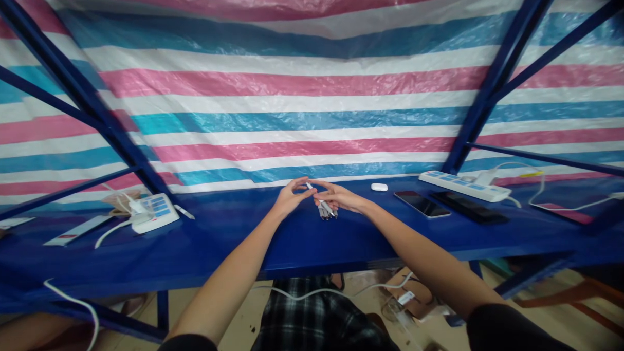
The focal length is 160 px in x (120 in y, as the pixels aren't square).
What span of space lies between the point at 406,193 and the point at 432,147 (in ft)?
0.99

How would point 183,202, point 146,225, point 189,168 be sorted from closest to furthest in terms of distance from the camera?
point 146,225 → point 189,168 → point 183,202

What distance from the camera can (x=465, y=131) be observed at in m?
0.59

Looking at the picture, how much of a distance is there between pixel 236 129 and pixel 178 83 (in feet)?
0.67

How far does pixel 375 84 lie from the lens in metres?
0.54

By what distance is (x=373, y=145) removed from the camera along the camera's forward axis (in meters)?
0.66

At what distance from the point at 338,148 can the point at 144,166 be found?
27.31 inches

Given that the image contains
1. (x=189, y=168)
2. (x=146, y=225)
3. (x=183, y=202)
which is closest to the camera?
(x=146, y=225)

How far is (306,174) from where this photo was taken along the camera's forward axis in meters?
0.66

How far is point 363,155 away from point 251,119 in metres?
0.46

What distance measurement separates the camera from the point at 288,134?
565 millimetres

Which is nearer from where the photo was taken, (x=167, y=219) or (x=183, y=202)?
(x=167, y=219)

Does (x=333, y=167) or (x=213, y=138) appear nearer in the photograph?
(x=213, y=138)

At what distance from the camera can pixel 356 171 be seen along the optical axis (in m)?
0.70

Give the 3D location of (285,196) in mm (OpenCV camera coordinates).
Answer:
(-70, 73, 410)

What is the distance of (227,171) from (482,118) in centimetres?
91.7

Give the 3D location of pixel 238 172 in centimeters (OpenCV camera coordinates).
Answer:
(-29.2, -1.7, 63.2)

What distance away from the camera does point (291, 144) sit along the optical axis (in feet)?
1.97

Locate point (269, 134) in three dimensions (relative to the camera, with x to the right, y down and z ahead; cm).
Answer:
(-14.7, -18.9, 55.8)

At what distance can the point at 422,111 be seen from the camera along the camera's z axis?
22.79 inches

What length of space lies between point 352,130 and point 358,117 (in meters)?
0.06

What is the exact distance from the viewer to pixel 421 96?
54.7 centimetres

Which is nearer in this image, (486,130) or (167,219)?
(167,219)
